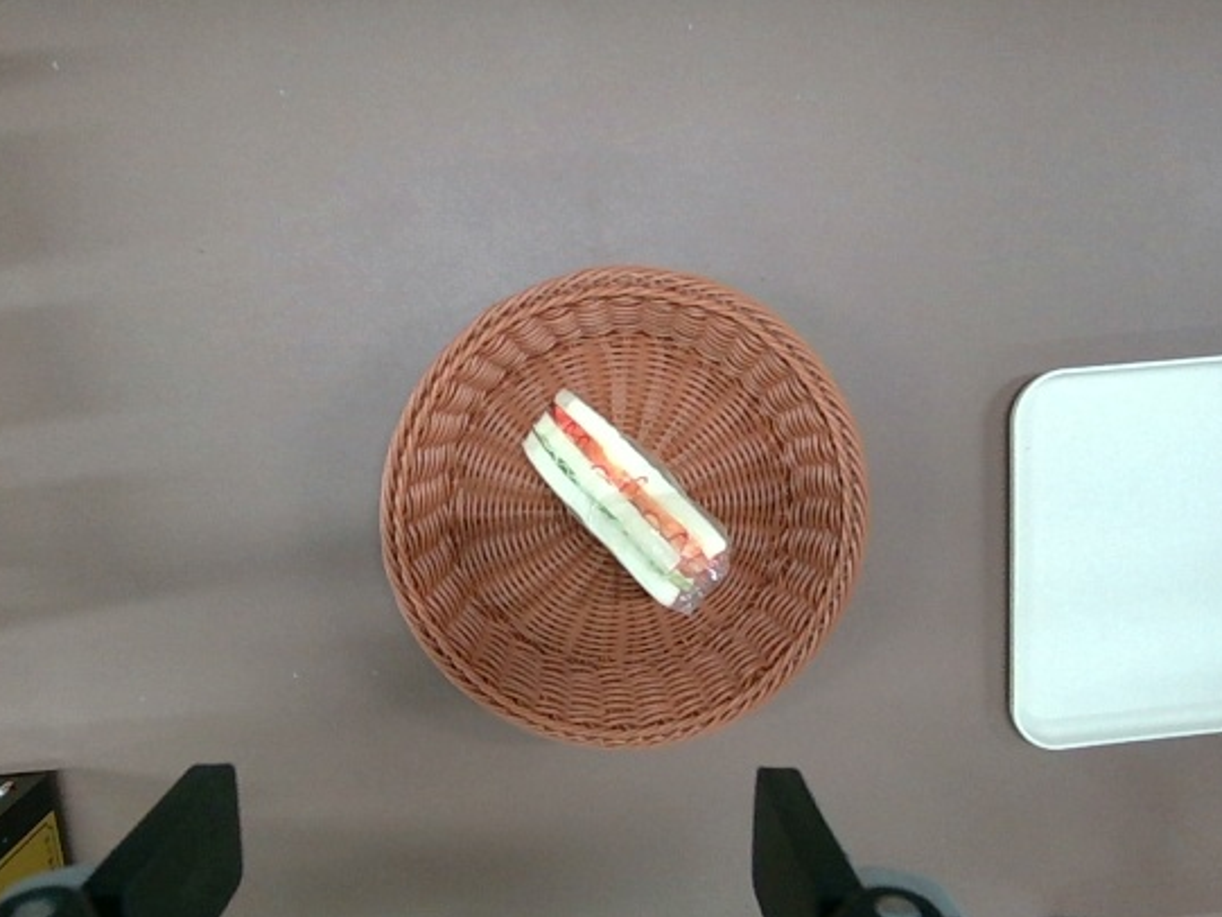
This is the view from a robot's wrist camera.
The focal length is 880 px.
Input: With a single light equally far from each, which of the basket at <495, 601> or the sandwich would shade a bigger patch of the surface behind it?
(A) the sandwich
(B) the basket
Output: (B)
Input: Lit by the same flash from equal distance, which of the sandwich or the basket at <495, 601> would block more of the light?
(A) the sandwich
(B) the basket
Output: (B)
Input: If this photo were cropped to just its left half, would most of the tray at <1150, 545> survive the crop?
(A) no
(B) yes
Output: (A)
